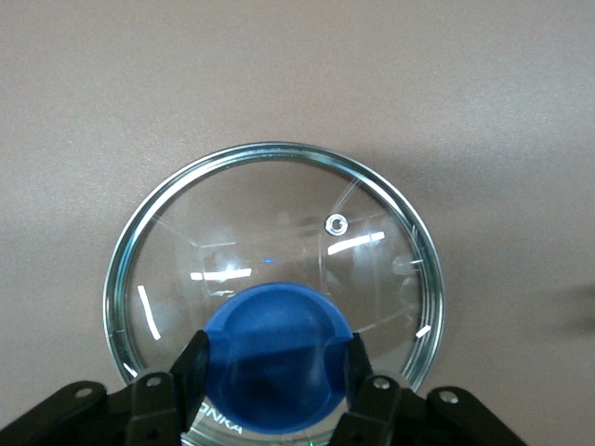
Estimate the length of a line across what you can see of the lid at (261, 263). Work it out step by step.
True size ≈ 16.8 cm
Edges: (112, 259), (439, 269)
Apparent size = √((439 - 112)² + (269 - 259)²) = 327 px
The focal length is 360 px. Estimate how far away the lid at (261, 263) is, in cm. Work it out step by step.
Depth = focal length × true size / apparent size = 360 × 16.8 / 327 = 18.5 cm
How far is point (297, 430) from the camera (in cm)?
13.7
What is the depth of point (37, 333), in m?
0.18
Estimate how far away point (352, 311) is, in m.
0.19
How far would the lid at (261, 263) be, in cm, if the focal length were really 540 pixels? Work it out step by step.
Depth = focal length × true size / apparent size = 540 × 16.8 / 327 = 27.7 cm
